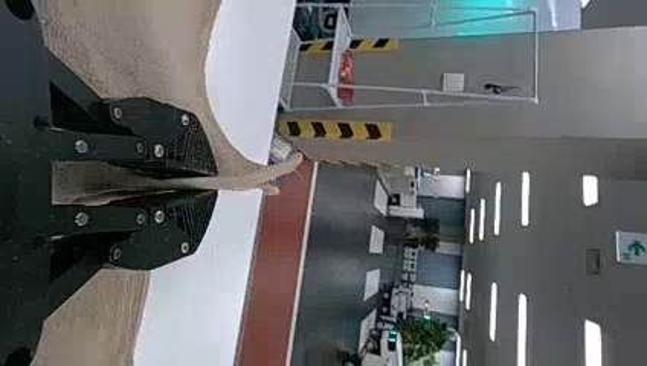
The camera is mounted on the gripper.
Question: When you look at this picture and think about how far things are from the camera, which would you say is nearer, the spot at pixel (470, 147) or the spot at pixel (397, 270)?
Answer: the spot at pixel (470, 147)

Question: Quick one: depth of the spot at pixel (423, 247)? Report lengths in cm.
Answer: 1296 centimeters

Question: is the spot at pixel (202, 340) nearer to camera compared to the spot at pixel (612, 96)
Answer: yes

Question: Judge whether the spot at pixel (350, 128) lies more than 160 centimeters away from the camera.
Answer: yes

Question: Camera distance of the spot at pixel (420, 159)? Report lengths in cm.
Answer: 256 centimeters

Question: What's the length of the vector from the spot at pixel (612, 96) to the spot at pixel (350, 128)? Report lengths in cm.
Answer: 148 centimeters

